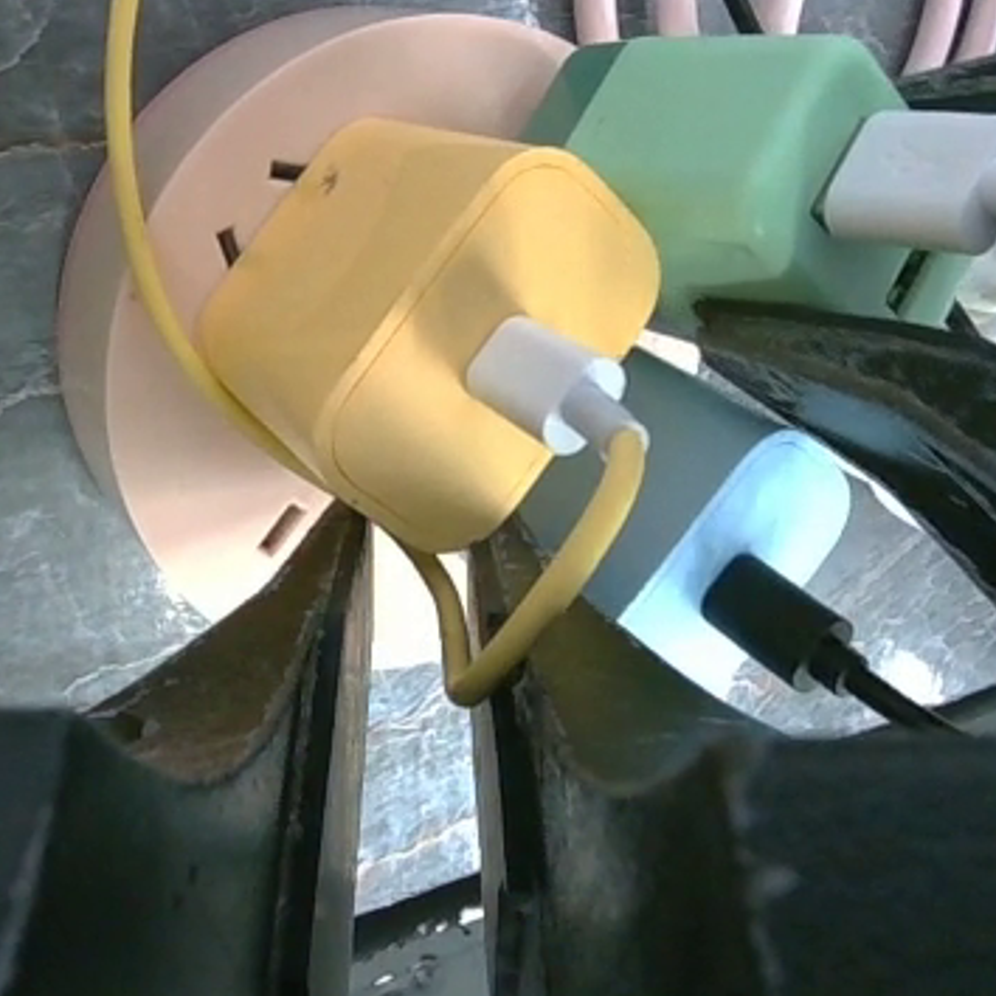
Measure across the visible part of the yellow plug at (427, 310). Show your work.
Actual span ≈ 4.0 cm
Opposite edges: (313, 471), (543, 148)
Span in the image = √((543 − 313)² + (471 − 148)²) = 397 px
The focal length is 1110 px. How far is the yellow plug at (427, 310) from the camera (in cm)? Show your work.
Depth = focal length × actual span / span in the image = 1110 × 4.0 / 397 = 11.2 cm
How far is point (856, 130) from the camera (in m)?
0.117
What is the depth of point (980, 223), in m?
0.106
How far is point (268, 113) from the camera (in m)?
0.140
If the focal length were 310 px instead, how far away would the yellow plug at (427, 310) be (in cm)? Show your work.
Depth = focal length × actual span / span in the image = 310 × 4.0 / 397 = 3.1 cm
